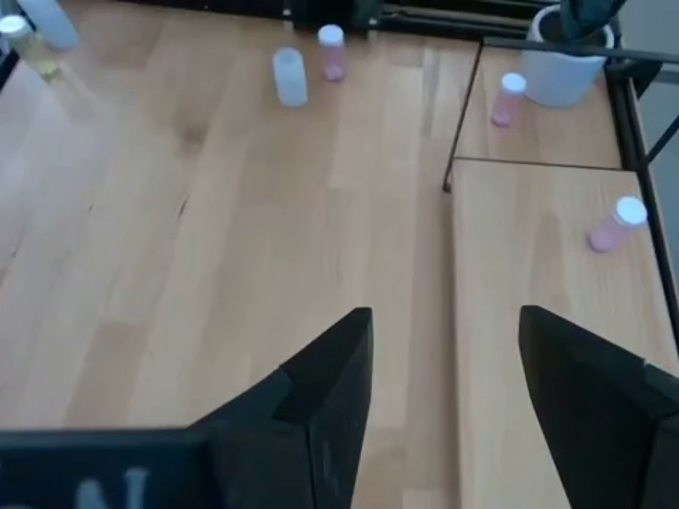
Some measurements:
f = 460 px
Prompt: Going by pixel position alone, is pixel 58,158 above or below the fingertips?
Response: Above.

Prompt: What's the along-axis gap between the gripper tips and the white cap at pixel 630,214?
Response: 27.4 cm forward.

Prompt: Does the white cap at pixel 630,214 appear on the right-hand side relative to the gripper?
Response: yes

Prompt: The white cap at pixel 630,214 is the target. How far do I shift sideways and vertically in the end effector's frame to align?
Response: 17.6 cm right; 5.2 cm down.

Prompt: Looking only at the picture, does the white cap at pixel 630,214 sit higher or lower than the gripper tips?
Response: Higher.

